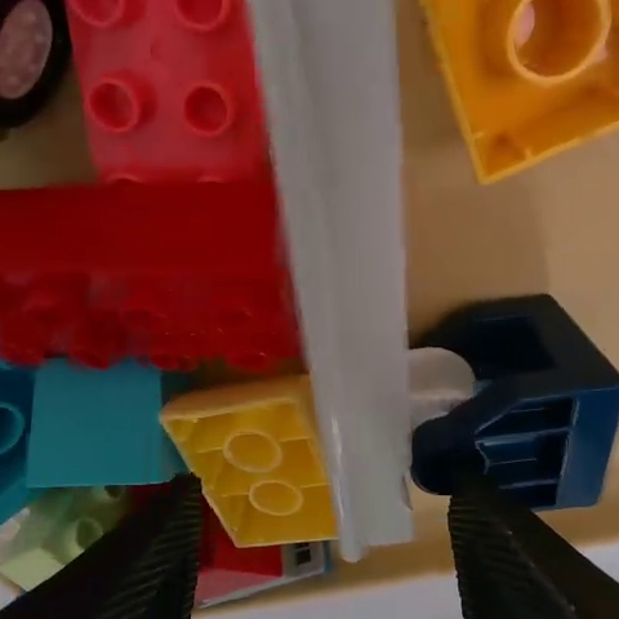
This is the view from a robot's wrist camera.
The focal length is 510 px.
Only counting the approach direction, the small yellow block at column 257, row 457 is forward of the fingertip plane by 0.014 meters.
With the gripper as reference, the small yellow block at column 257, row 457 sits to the left.
